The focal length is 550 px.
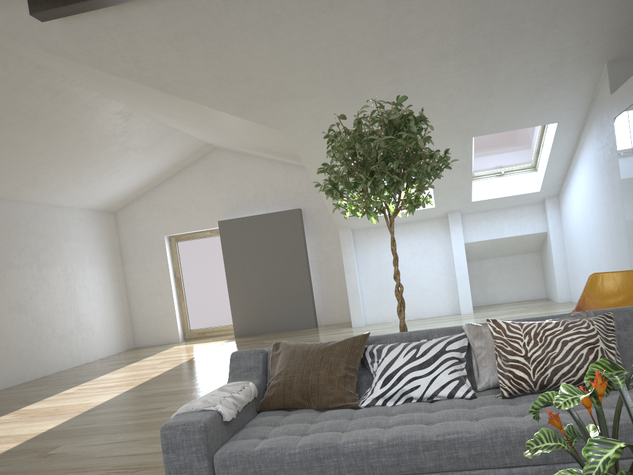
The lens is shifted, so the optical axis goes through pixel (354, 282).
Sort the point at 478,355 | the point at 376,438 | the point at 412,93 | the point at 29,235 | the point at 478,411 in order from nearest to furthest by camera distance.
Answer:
1. the point at 376,438
2. the point at 478,411
3. the point at 478,355
4. the point at 412,93
5. the point at 29,235

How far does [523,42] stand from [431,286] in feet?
15.0

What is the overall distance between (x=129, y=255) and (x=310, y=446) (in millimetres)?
10037

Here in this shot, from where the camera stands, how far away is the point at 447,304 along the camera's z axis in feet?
30.6

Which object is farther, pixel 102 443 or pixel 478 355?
pixel 102 443

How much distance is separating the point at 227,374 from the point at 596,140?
5207 millimetres

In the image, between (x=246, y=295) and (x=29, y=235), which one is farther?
(x=246, y=295)

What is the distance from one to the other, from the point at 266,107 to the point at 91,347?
19.9 feet

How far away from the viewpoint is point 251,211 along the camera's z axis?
34.9 feet

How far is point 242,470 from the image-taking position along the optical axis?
2.18 metres

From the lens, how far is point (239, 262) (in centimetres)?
1041

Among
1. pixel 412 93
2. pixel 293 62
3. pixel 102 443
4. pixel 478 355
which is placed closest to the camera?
pixel 478 355

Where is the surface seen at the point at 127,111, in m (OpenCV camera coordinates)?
(-3.21, -2.43, 7.75)

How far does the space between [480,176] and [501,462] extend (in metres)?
7.27

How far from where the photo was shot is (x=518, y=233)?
29.8ft

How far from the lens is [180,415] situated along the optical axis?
91.8 inches

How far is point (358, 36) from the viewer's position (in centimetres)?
530

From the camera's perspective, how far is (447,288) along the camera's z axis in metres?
9.31

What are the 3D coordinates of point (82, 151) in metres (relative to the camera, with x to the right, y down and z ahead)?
(-4.05, -1.95, 8.17)

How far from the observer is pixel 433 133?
693cm

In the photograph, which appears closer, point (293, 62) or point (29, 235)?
point (293, 62)

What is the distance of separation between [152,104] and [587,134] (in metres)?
5.48

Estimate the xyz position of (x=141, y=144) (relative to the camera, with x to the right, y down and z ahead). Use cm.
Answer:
(-346, -225, 893)
